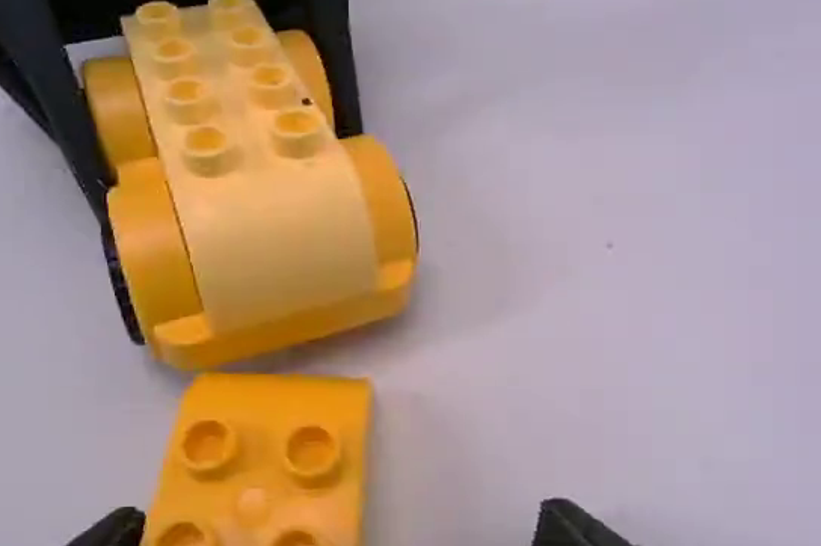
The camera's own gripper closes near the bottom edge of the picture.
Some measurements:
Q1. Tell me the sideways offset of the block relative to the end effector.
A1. 1.4 cm to the left, approximately.

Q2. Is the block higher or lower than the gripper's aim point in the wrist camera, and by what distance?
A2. Moving 0.8 cm up aligns it.

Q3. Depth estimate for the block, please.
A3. It's 8.8 cm away.

